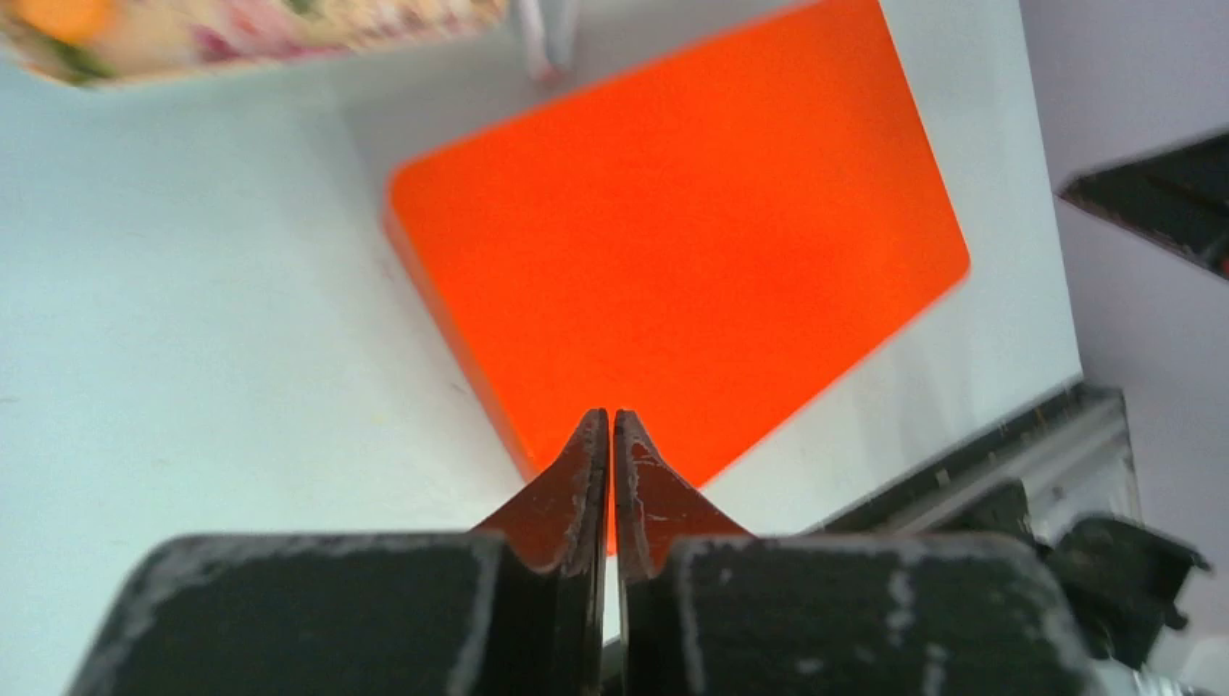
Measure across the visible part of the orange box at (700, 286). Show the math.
Physical size ≈ 19.3 cm
Edges: (617, 78), (760, 436)
Size in the image = √((760 − 617)² + (436 − 78)²) = 386 px
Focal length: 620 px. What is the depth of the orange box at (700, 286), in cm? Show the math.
Depth = focal length × physical size / size in the image = 620 × 19.3 / 386 = 31.0 cm
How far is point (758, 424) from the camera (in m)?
0.328
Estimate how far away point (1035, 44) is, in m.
0.631
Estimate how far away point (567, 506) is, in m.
0.088
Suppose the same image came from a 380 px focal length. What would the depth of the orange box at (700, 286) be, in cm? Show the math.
Depth = focal length × physical size / size in the image = 380 × 19.3 / 386 = 19.0 cm
